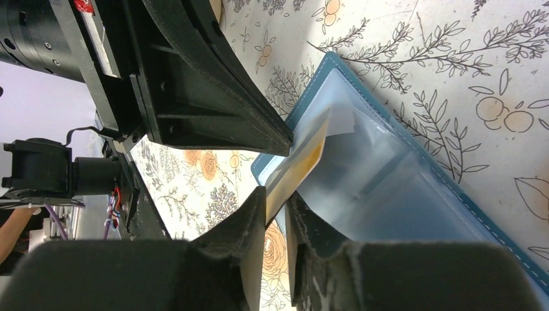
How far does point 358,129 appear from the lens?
5.55 inches

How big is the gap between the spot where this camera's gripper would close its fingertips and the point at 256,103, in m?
0.05

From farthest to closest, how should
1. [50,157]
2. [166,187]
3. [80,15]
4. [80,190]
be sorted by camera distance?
[80,190], [50,157], [166,187], [80,15]

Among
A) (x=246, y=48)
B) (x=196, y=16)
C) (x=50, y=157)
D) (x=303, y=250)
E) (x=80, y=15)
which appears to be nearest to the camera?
(x=303, y=250)

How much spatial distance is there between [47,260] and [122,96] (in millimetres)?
137

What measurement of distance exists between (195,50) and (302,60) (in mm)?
75

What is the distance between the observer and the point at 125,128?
156 millimetres

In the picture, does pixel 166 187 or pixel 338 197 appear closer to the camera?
pixel 338 197

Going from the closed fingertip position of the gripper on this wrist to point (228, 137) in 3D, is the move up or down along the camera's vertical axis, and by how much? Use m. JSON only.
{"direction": "up", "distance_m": 0.032}

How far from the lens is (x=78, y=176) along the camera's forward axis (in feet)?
1.39

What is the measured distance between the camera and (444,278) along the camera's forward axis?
31 millimetres

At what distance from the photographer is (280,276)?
0.622ft

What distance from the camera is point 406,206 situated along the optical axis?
125 millimetres

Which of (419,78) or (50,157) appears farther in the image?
(50,157)

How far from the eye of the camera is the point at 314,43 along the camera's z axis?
176 mm

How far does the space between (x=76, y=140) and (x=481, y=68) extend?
0.82 meters

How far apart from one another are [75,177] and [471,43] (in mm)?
500

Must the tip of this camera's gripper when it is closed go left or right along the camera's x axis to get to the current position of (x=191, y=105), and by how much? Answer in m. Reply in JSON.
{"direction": "left", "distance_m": 0.049}

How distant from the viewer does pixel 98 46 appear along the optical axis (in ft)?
0.41

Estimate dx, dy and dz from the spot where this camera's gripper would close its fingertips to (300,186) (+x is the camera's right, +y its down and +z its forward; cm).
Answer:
(1.4, -0.2, 1.5)

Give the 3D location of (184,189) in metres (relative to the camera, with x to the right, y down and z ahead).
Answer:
(-0.101, 0.033, 0.304)

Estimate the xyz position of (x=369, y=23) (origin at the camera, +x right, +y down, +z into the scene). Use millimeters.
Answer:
(49, -73, 149)

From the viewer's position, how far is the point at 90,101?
2.201 feet

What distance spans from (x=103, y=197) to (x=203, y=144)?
521 mm

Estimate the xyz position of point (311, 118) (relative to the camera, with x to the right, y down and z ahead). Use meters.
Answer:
(0.021, -0.024, 0.169)

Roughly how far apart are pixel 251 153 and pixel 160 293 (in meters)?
0.19

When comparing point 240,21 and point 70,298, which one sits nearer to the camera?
point 70,298
